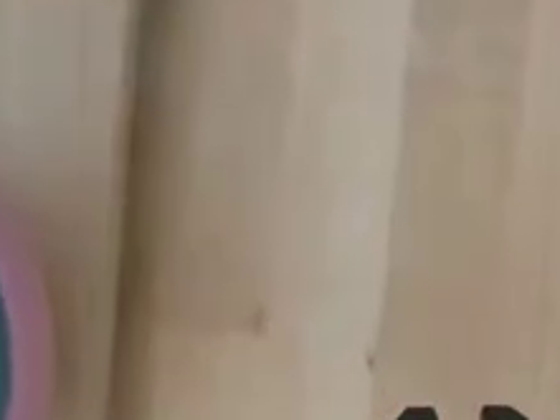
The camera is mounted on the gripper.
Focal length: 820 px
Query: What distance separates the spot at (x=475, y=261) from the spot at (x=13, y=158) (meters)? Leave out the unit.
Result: 0.180
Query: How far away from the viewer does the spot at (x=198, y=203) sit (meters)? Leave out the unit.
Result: 0.352
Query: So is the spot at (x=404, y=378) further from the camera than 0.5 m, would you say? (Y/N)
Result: N.
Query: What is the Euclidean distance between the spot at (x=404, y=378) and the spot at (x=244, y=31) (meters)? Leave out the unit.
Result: 0.157
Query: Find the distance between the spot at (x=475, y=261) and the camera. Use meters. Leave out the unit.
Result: 0.325
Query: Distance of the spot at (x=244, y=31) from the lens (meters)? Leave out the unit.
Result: 0.351
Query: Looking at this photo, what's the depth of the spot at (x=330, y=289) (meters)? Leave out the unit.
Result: 0.338
